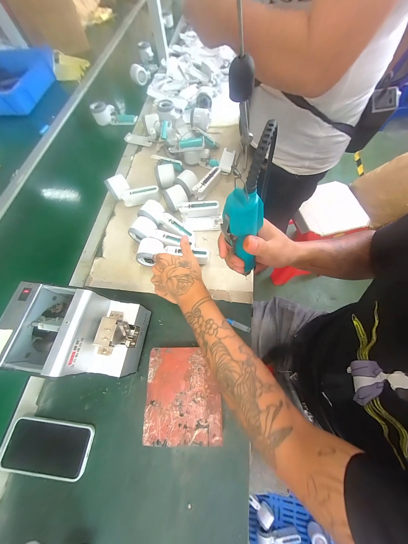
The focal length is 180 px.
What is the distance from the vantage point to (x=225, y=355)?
26.5 cm

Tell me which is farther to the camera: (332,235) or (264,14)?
(332,235)

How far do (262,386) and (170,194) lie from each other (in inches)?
18.16

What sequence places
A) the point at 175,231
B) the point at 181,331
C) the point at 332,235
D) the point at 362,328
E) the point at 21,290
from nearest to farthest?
the point at 362,328, the point at 21,290, the point at 181,331, the point at 175,231, the point at 332,235

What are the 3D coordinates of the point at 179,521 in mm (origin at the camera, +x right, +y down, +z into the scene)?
(-37, 385, 280)

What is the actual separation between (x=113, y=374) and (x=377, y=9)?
0.621 metres

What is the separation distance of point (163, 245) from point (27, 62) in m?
1.306

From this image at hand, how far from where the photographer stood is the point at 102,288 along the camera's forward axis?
440 mm

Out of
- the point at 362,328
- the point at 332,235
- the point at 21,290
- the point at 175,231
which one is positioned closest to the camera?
the point at 362,328

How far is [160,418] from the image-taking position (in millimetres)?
303

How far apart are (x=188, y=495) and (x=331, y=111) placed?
2.508ft

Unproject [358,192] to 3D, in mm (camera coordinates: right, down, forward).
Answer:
(982, -509, 1156)

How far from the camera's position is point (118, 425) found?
33.5cm

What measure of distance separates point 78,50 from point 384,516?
1912mm

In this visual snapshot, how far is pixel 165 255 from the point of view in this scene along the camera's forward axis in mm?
348

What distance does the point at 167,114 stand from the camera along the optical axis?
63.6 centimetres

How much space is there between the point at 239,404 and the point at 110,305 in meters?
0.270

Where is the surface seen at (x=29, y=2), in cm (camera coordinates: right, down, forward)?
(-80.2, -124.1, 83.6)

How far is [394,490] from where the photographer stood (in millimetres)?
144

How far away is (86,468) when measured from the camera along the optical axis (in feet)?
1.012

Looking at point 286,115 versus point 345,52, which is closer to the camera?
point 345,52

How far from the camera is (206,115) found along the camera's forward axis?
602mm
